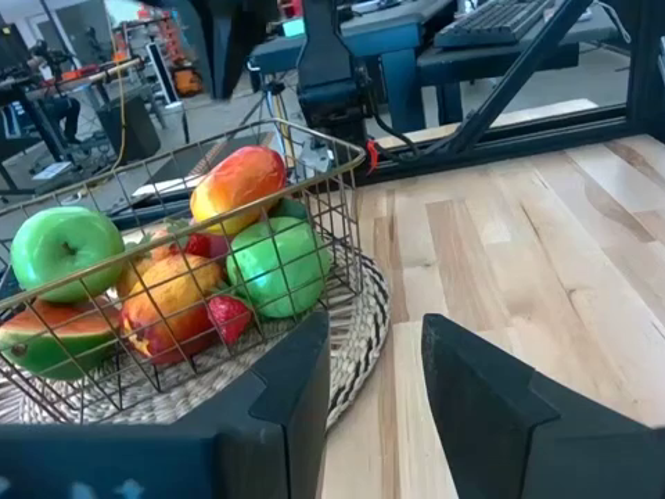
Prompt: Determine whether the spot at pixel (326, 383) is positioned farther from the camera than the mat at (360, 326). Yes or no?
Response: No

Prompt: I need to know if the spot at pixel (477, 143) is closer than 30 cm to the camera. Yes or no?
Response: No

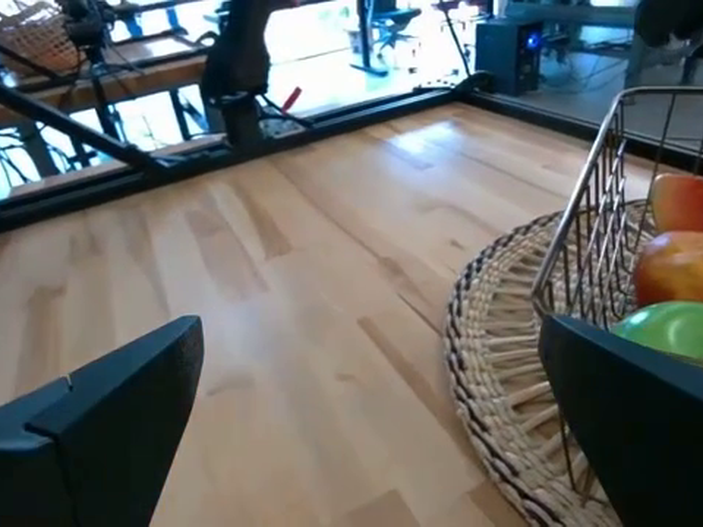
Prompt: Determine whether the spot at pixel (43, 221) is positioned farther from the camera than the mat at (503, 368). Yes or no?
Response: Yes

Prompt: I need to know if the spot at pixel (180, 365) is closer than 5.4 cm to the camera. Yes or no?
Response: No

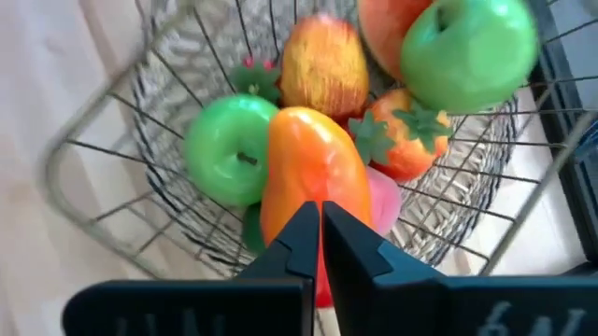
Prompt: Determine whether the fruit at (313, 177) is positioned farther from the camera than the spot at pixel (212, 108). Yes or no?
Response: No

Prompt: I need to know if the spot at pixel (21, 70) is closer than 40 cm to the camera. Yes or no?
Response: Yes

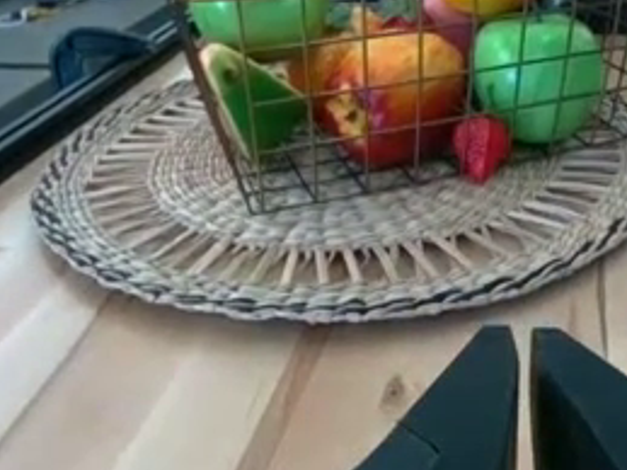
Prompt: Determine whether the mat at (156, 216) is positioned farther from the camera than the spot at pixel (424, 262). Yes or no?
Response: Yes

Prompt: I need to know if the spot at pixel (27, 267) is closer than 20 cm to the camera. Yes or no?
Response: No

